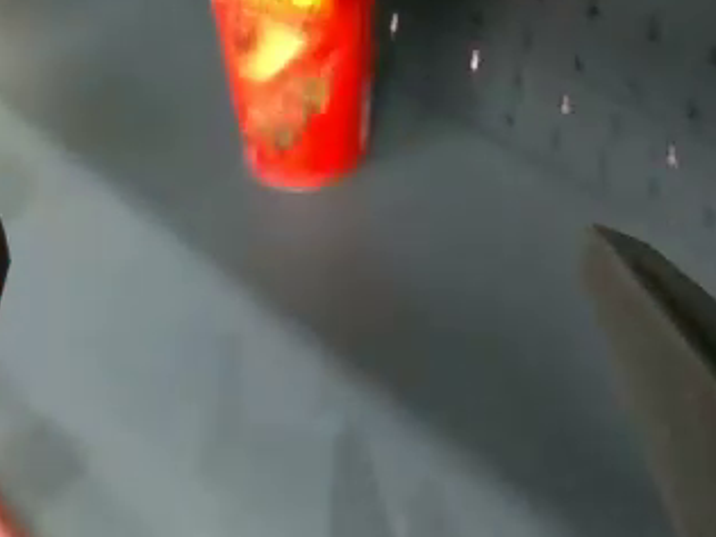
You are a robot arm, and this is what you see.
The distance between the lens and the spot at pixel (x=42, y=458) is 31.5 cm.
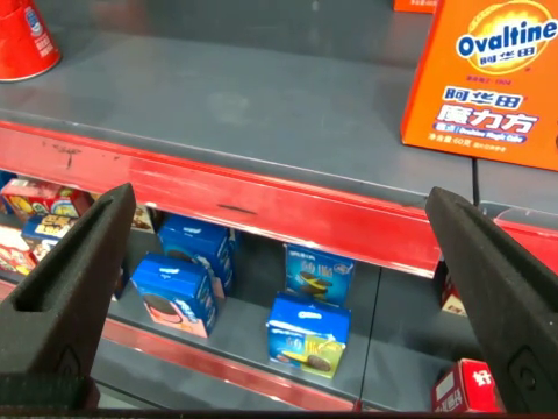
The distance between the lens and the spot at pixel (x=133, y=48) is 34.0 cm.
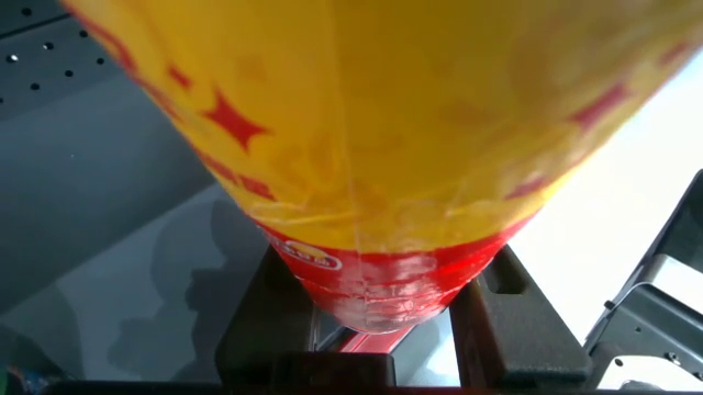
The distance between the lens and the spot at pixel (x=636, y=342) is 31.1 cm.
